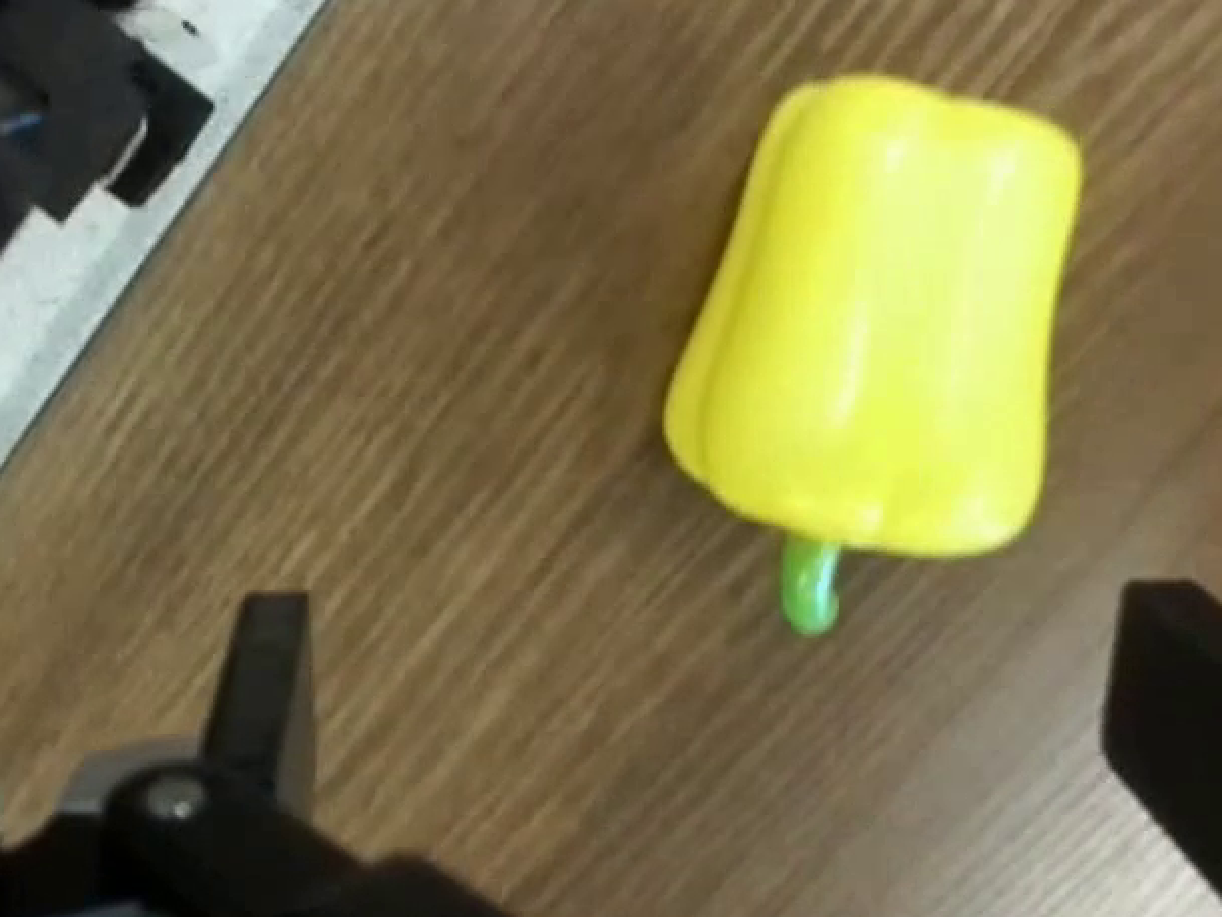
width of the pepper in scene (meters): 0.050
